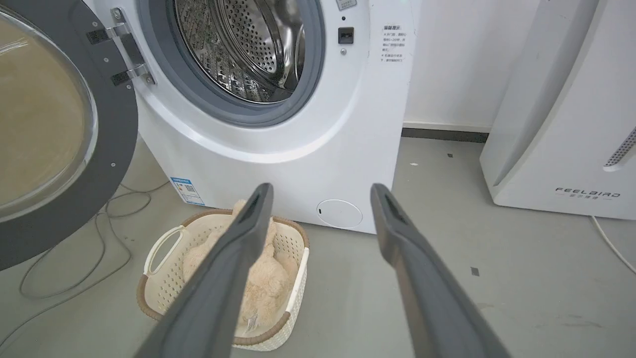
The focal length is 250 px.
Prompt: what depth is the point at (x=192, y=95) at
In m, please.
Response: 0.502 m.

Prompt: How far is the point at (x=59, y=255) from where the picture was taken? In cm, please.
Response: 69.5 cm.

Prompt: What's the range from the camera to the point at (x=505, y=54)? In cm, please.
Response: 70.8 cm.

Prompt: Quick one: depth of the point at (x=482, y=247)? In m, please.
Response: 0.603 m.

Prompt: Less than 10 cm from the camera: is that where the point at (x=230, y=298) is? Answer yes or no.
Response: Yes.

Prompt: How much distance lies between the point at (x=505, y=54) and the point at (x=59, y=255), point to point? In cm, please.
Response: 147.2 cm.

